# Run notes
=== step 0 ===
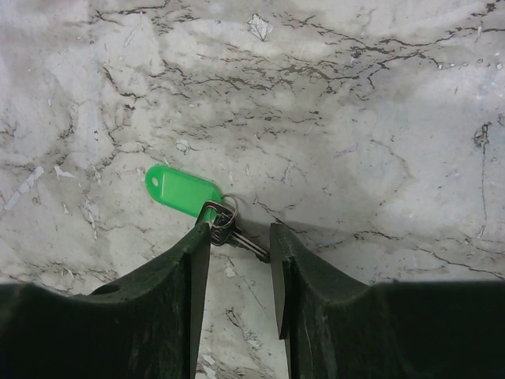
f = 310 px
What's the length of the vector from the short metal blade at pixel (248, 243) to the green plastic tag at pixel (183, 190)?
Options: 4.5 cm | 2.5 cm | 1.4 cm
4.5 cm
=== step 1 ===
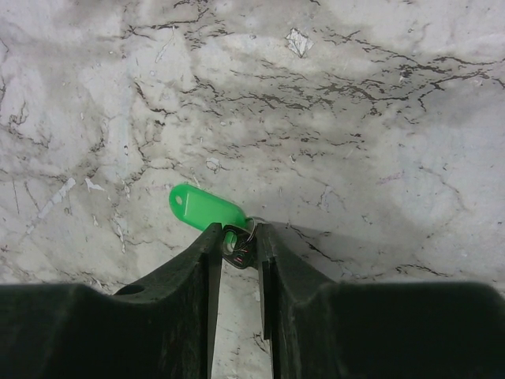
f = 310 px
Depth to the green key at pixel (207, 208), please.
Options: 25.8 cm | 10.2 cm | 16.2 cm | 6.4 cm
16.2 cm
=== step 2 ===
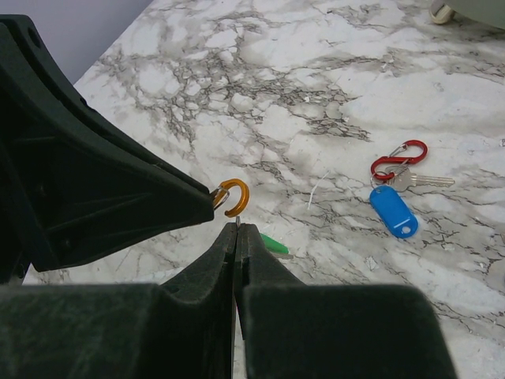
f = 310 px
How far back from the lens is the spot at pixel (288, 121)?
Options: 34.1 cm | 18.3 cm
34.1 cm
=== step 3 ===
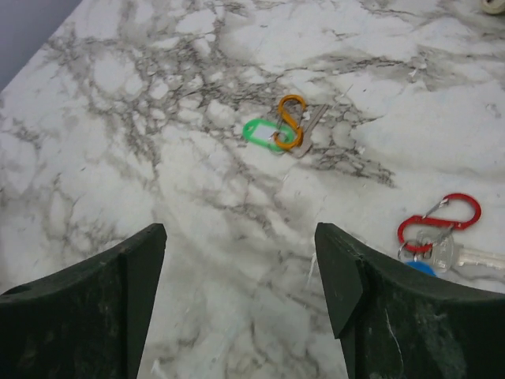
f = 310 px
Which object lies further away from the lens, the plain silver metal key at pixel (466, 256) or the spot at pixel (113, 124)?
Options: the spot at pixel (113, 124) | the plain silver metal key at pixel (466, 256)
the spot at pixel (113, 124)
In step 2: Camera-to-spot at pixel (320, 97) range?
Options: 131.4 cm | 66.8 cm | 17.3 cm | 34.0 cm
34.0 cm
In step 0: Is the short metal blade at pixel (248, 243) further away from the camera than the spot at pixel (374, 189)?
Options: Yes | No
Yes
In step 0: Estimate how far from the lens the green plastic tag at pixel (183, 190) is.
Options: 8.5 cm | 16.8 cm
16.8 cm
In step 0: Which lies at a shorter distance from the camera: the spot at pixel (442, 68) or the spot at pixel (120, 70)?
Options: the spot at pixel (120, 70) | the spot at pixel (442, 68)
the spot at pixel (442, 68)
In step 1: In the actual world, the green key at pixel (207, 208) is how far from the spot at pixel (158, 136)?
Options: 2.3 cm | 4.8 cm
4.8 cm
